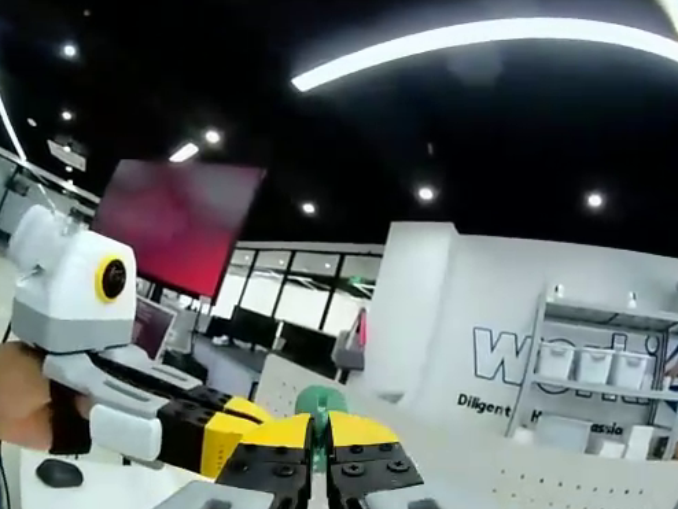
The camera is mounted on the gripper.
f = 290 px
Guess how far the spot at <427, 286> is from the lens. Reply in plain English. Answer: 2.65 m from the camera.
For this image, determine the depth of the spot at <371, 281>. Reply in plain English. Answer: Looks like 3.87 m.
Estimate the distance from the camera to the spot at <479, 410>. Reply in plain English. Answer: 2.09 m from the camera.
